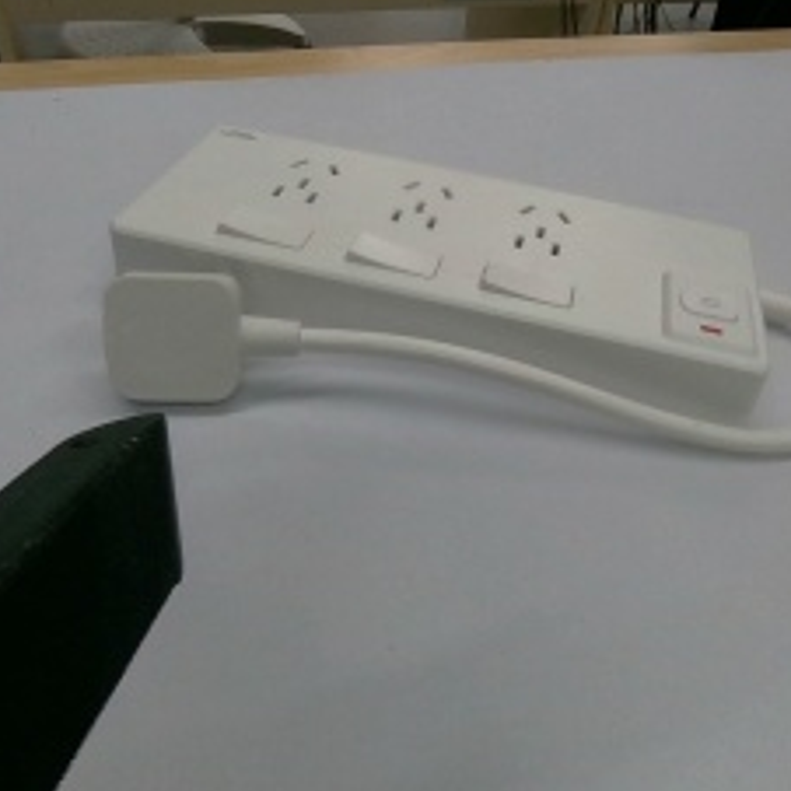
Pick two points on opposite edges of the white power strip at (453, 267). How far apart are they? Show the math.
Physical size ≈ 21.0 cm
Edges: (139, 201), (766, 333)
Apparent size = √((766 − 139)² + (333 − 201)²) = 641 px
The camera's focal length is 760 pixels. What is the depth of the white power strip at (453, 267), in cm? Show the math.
Depth = focal length × physical size ÷ apparent size = 760 × 21.0 ÷ 641 = 24.9 cm
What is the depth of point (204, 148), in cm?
29.0
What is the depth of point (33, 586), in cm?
6.9
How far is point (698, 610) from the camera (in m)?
0.189
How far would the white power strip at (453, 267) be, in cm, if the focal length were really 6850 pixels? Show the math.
Depth = focal length × physical size ÷ apparent size = 6850 × 21.0 ÷ 641 = 224.4 cm
